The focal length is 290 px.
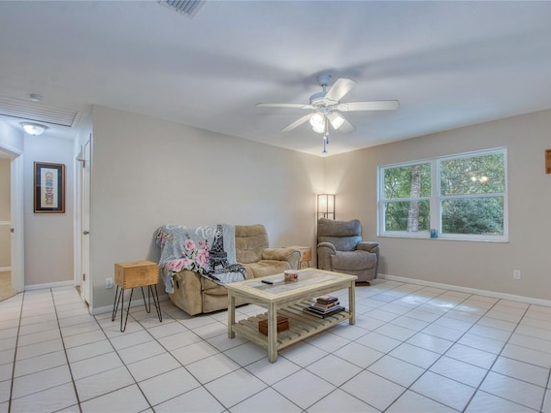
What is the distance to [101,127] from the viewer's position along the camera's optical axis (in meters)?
3.32

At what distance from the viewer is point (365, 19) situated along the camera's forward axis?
182cm

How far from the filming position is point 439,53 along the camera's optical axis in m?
2.20

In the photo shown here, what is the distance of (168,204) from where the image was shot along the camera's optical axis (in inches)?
151

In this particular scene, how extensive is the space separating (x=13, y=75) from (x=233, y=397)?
3248mm

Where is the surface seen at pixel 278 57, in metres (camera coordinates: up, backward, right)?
(1.19, -2.28, 0.03)

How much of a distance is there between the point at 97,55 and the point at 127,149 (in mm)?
1349

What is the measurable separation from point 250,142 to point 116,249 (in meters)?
2.54

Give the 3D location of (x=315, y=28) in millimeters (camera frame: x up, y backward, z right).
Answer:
(1199, -1922, 273)

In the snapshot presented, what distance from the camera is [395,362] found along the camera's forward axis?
214 cm

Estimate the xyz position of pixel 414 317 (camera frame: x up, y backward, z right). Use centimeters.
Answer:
(-120, -304, 150)

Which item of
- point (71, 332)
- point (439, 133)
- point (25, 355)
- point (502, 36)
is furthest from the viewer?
point (439, 133)

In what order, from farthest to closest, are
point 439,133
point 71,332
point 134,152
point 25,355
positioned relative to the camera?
point 439,133 → point 134,152 → point 71,332 → point 25,355

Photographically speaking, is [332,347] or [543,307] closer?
[332,347]

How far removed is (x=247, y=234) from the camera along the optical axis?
4308 mm

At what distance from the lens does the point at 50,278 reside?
4.51 m

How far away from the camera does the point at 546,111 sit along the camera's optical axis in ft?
11.0

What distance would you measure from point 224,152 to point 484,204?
12.6 feet

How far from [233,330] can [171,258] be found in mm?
1330

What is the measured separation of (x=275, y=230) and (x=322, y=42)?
3449 mm

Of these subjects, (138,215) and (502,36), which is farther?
(138,215)

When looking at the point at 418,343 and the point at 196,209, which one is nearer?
the point at 418,343

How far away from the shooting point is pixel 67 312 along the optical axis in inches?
132
